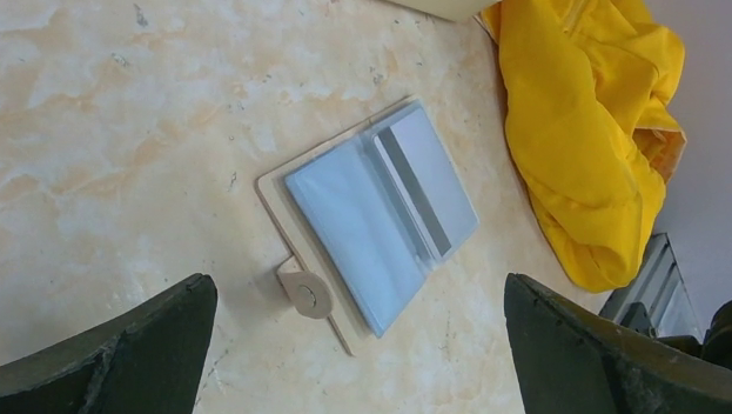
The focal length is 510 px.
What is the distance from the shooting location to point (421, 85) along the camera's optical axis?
0.37 m

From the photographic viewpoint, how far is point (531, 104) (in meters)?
0.43

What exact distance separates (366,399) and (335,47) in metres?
0.20

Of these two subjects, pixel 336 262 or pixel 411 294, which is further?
pixel 411 294

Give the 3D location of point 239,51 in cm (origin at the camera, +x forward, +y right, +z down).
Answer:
(25.8, -6.5, -7.9)

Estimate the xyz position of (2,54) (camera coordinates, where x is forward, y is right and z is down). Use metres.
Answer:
(0.180, -0.130, -0.055)

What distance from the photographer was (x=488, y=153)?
419 millimetres

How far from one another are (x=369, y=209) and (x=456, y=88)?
17.2 centimetres

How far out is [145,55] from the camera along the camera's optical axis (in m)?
0.22

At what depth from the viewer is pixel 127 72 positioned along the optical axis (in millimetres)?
212

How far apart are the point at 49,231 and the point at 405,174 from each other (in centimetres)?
19.3

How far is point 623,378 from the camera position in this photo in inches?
3.22

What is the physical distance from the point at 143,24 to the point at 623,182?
0.35 m

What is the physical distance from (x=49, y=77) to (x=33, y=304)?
0.09m

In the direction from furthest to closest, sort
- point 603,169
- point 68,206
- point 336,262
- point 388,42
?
1. point 603,169
2. point 388,42
3. point 336,262
4. point 68,206

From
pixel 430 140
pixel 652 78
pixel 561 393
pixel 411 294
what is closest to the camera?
pixel 561 393

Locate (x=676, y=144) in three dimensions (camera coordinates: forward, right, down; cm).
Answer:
(52.6, 31.9, -6.5)

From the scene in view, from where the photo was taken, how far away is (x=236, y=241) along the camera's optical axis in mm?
230

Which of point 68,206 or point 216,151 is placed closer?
point 68,206

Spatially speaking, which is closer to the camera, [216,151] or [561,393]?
[561,393]

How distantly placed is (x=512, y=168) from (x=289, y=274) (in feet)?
0.93

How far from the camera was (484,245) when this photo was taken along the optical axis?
38.0 centimetres

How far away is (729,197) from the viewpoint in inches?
26.98
